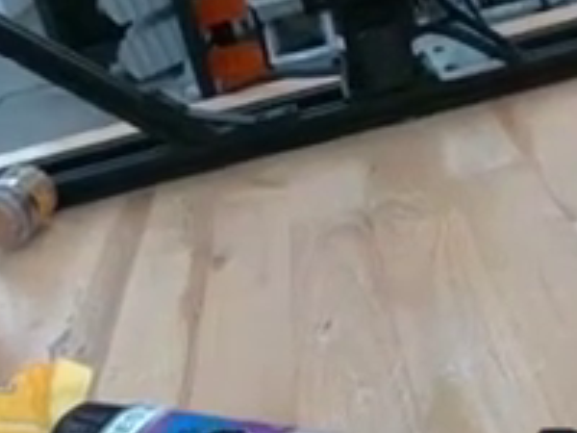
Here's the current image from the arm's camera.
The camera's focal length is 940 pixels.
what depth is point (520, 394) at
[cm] The depth is 34.0 centimeters.
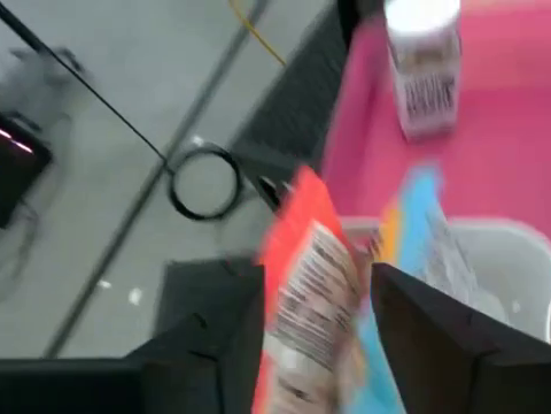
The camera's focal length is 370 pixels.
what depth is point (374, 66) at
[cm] The depth is 31.3 centimeters.
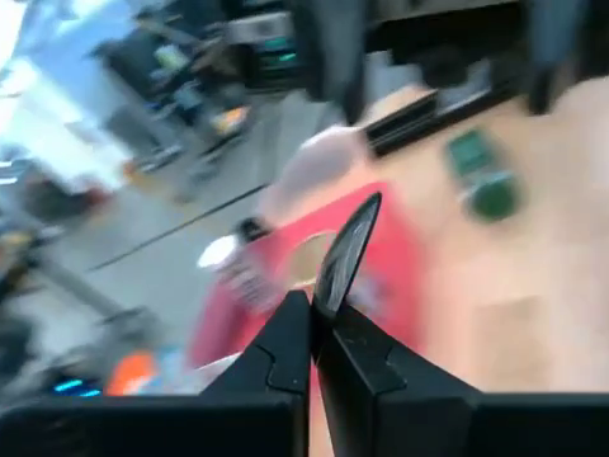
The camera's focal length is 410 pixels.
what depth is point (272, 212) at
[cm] The depth is 58.7 centimeters.
